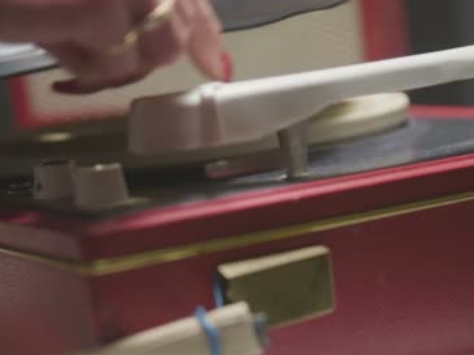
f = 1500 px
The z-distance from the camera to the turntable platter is 25.8 inches.
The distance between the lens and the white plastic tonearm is 22.4 inches.
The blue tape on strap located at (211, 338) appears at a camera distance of 20.0 inches.
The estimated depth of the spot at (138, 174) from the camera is 24.2 inches.
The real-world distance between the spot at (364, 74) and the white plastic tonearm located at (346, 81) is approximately 0.4 inches.
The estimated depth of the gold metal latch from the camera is 21.0 inches.
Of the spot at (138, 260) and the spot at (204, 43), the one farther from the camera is the spot at (204, 43).
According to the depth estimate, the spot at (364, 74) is 22.5 inches from the camera.
